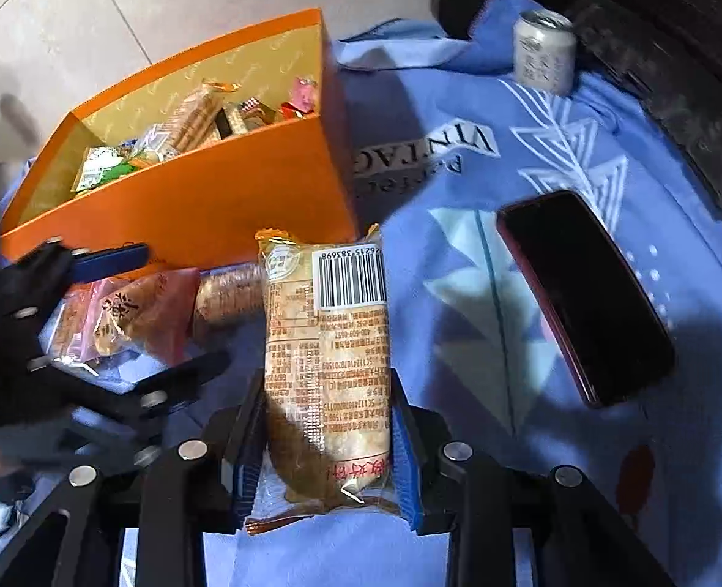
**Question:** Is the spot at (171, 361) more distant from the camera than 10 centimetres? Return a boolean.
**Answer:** True

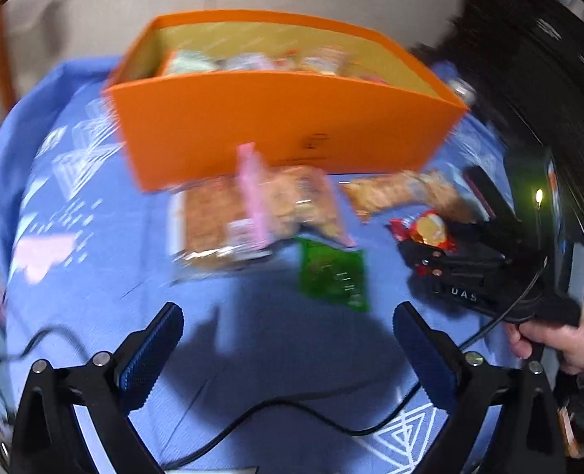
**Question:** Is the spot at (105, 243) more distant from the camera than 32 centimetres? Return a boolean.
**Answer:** False

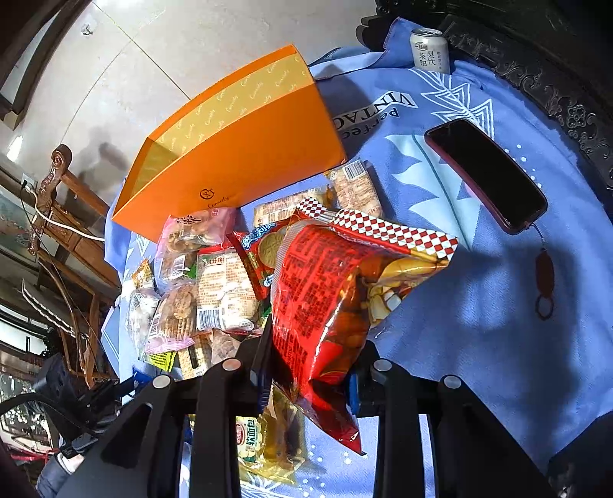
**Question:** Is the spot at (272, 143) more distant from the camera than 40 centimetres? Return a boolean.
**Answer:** False

